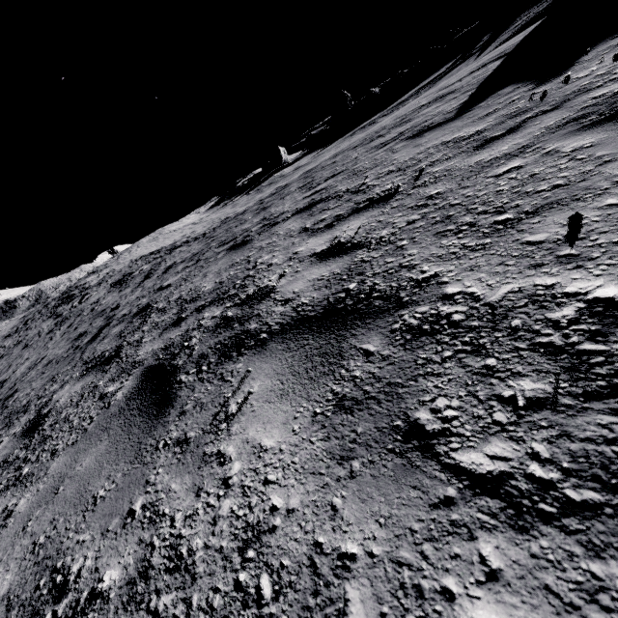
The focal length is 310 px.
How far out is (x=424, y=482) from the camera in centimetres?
87

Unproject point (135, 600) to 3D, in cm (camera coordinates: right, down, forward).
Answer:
(-59, 99, 105)

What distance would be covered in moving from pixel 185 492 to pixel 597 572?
1.35 meters

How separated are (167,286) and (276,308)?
5746 mm

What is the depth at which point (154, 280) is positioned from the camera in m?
10.3

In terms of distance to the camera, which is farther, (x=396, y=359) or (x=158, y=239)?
(x=158, y=239)

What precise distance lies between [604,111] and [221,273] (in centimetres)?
448

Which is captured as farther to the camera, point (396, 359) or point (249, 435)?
point (249, 435)

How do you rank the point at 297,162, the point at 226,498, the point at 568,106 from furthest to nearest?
the point at 297,162, the point at 568,106, the point at 226,498

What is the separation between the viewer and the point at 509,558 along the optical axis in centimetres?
66

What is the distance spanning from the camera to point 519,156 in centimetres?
240

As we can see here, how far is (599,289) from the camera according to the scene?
1069 mm

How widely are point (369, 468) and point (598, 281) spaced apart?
1038 mm

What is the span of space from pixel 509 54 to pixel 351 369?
36.8ft

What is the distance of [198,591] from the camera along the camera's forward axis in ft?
3.15

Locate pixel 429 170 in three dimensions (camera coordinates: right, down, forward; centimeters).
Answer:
(133, -153, 341)

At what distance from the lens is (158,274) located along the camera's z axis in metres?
11.2

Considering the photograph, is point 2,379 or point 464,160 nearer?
point 464,160

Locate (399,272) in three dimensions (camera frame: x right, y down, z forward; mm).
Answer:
(556, -223, 1903)

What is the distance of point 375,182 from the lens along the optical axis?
4312mm

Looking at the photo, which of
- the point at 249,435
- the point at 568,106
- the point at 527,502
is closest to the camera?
the point at 527,502

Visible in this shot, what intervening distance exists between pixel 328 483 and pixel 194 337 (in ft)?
7.68

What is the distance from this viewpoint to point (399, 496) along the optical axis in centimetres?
87
